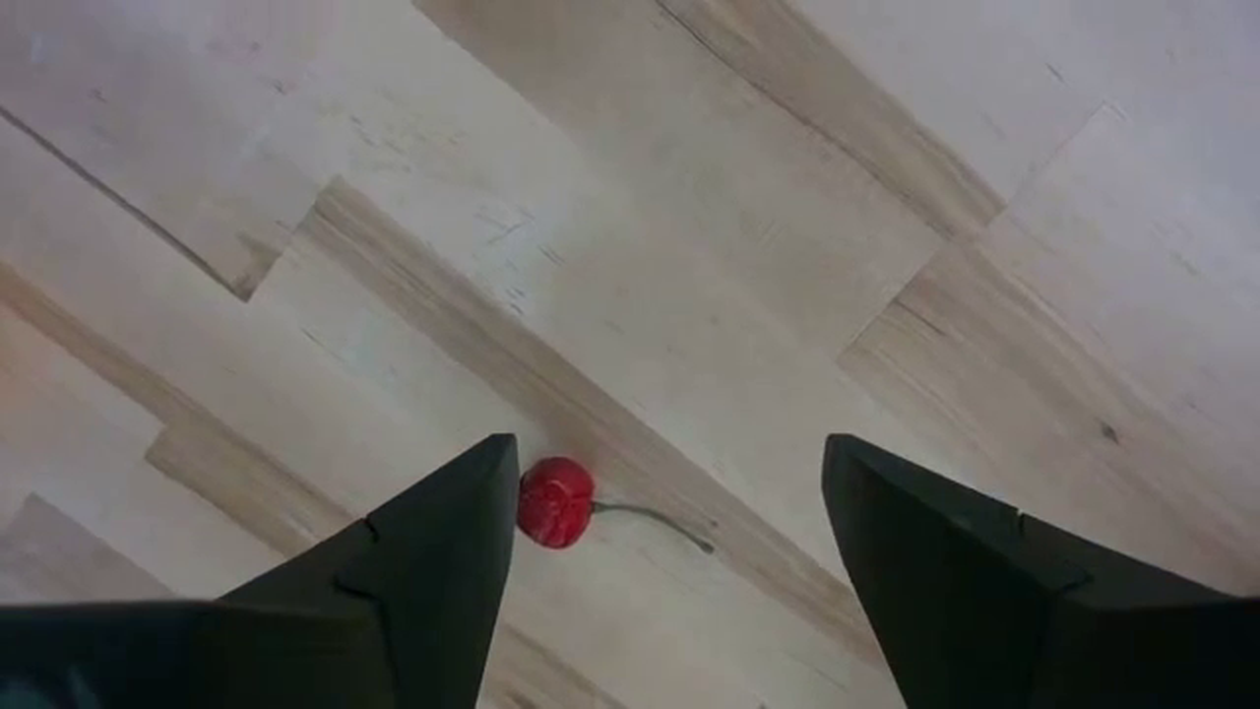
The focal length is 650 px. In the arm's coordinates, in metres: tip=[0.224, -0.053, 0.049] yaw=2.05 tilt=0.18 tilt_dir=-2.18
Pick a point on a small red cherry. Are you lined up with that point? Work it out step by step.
Small red cherry: pixel (556, 501)
Going straight down, the gripper lands at: (688, 379)
Error right in the picture ≈ -0.031 m
Error up in the picture ≈ -0.028 m
Picture right, in the arm's axes = (cos(yaw), sin(yaw)) = (cos(2.05), sin(2.05)) = (-0.461, 0.887)
Picture up, in the arm's axes = (-sin(yaw), cos(yaw)) = (-0.887, -0.461)
Move = error right × picture right + error up × picture up = -0.031 × (-0.461, 0.887) + (-0.028) × (-0.887, -0.461) = (0.039, -0.015) m
New position = tip + move = (0.224, -0.053) + (0.039, -0.015) = (0.263, -0.068) m
Length of the move = √(0.039² + (-0.015)²) = 0.042 m
Lined up (within 0.02 m)? 0.042 ≥ 0.02, so no
